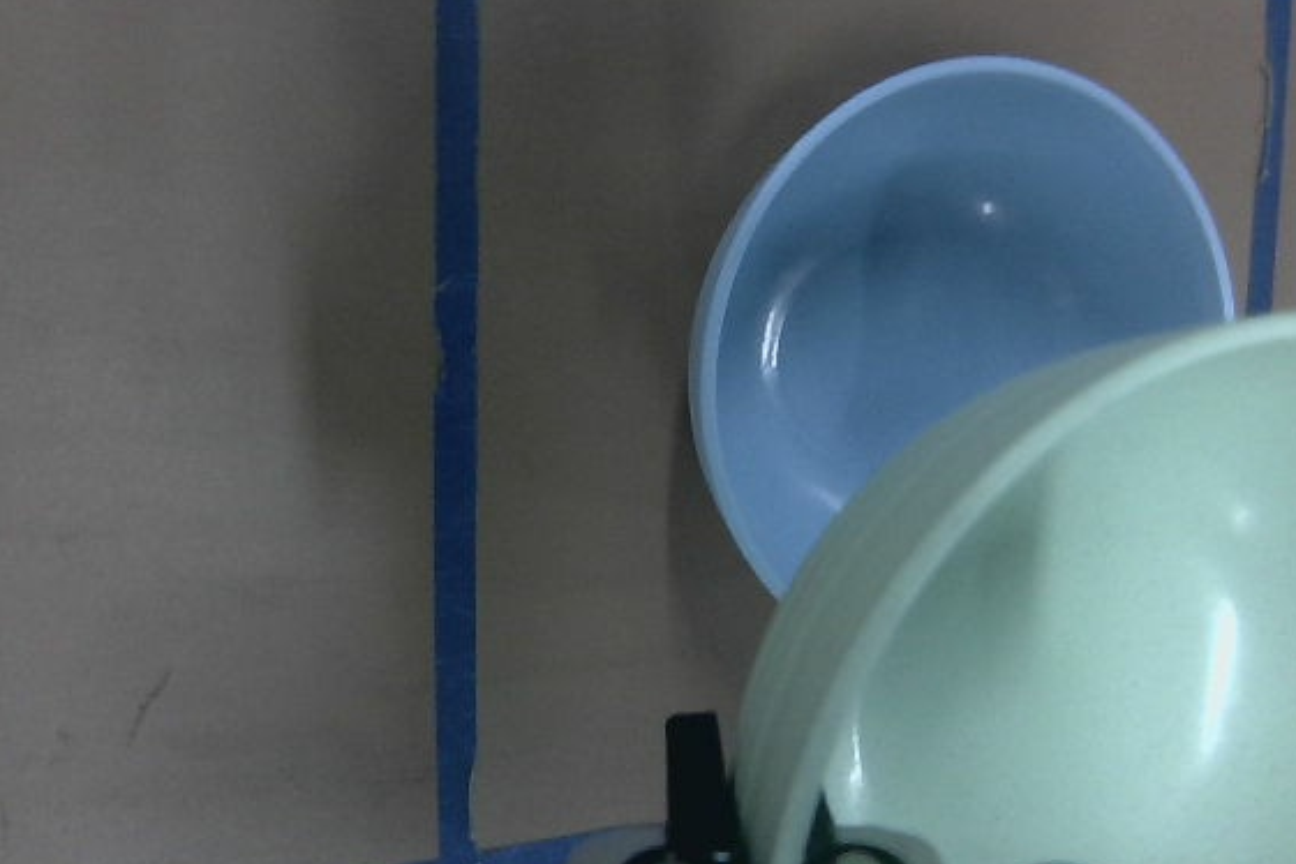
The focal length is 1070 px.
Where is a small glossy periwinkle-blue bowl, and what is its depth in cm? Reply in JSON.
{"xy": [985, 220], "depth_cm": 26.9}
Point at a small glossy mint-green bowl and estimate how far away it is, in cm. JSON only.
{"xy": [1084, 638], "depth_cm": 17.3}
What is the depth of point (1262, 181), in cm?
32.1
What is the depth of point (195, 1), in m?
0.231
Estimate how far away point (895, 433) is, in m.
0.278
